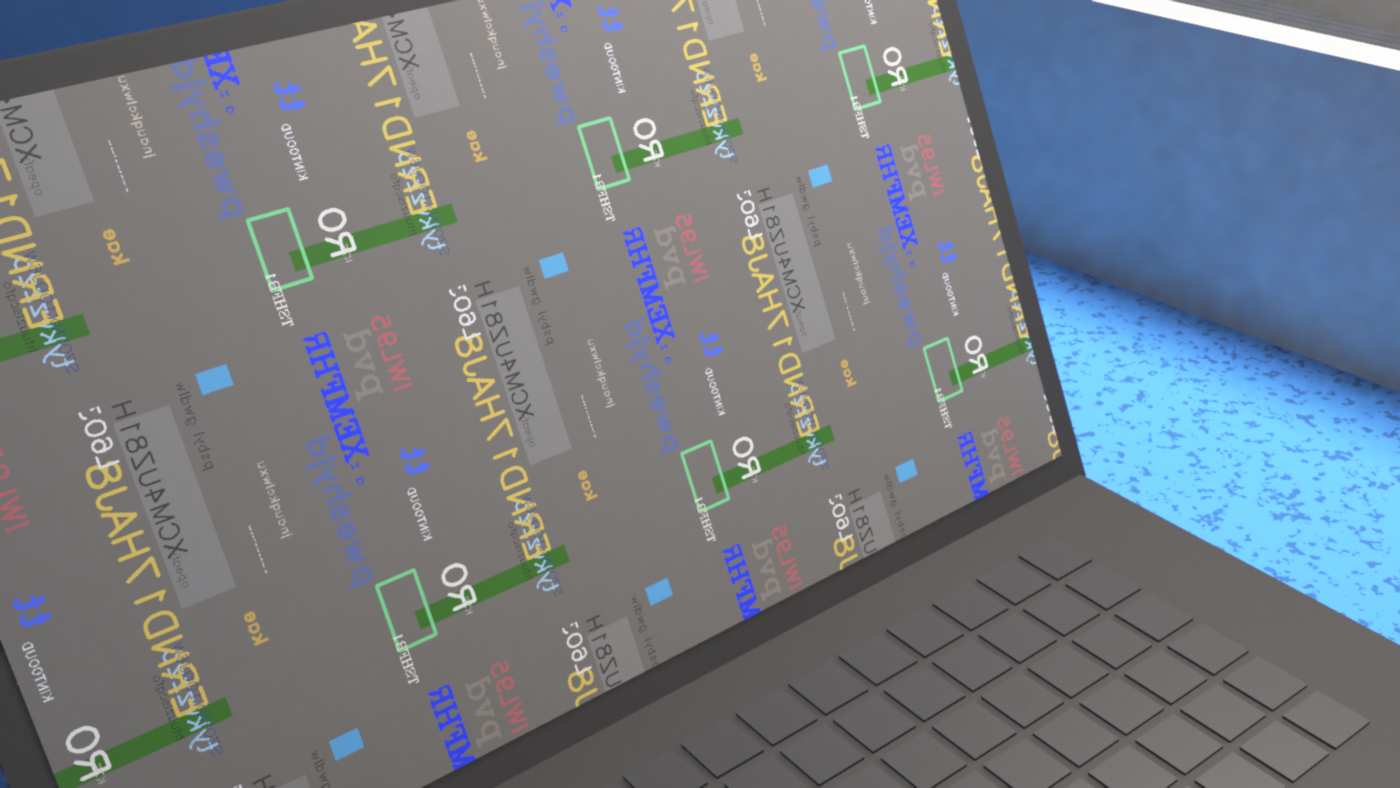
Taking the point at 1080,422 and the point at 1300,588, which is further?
the point at 1080,422

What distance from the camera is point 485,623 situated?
393 millimetres

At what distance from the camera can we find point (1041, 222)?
2.238 ft

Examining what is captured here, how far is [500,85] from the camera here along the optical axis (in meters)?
0.400

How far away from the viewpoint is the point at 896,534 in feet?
1.532

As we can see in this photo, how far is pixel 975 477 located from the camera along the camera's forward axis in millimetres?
485

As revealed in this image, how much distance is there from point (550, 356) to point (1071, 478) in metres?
0.201

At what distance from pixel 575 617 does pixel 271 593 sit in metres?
0.084

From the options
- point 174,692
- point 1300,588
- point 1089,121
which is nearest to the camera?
point 174,692

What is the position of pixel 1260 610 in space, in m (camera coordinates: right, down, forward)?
(0.167, 0.065, 0.445)

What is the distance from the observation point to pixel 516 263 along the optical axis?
1.314ft

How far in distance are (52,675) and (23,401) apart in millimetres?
62

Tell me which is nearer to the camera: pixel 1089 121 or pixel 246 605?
pixel 246 605

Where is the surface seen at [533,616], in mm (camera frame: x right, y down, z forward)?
(-45, 60, 400)

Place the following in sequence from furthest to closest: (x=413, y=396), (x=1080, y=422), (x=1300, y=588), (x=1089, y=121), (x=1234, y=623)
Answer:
(x=1089, y=121) → (x=1080, y=422) → (x=1300, y=588) → (x=1234, y=623) → (x=413, y=396)

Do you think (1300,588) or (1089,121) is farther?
(1089,121)

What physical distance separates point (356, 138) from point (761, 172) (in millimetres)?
124

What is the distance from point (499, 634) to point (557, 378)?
70 mm

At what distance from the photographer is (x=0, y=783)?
1.370ft

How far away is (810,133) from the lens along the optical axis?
45.4 cm

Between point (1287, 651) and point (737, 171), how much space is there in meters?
0.211

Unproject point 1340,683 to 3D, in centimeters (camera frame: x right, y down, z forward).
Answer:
(17.9, 8.1, 41.6)

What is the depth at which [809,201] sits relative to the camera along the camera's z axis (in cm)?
45.3
